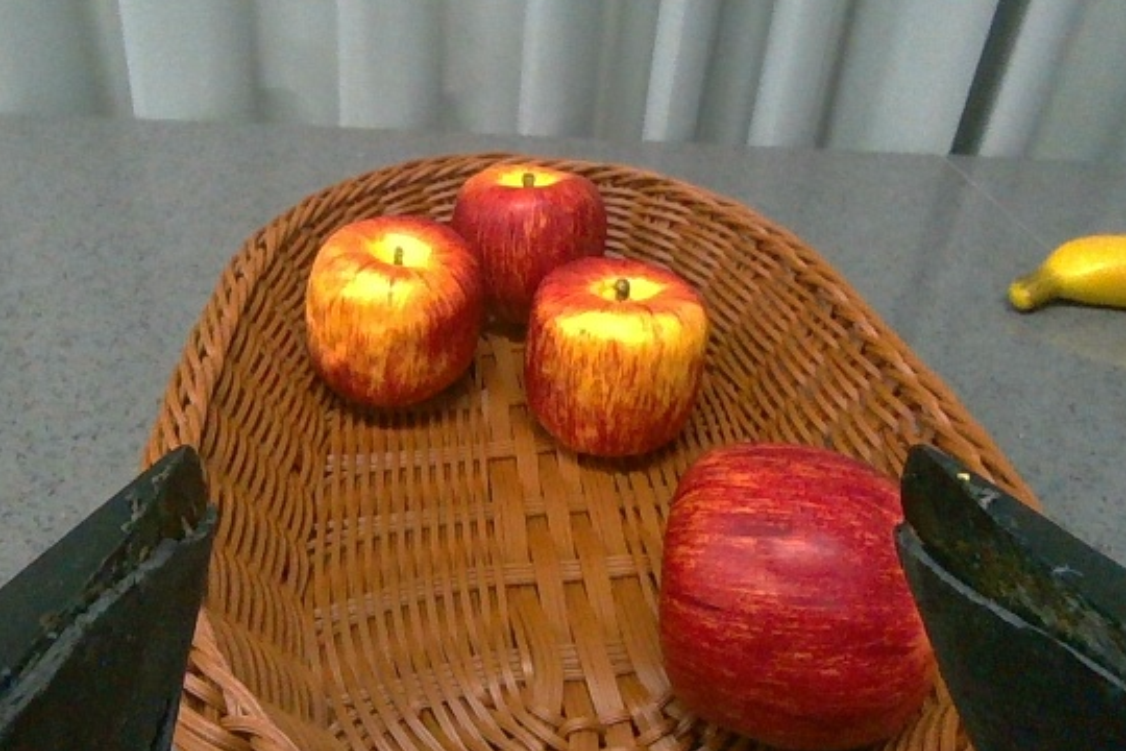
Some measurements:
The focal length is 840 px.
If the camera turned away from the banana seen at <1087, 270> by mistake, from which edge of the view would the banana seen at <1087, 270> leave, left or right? Right.
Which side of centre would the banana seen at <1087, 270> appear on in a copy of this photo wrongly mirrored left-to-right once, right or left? Left.
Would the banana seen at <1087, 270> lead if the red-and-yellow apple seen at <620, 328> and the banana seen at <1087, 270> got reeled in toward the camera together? No.
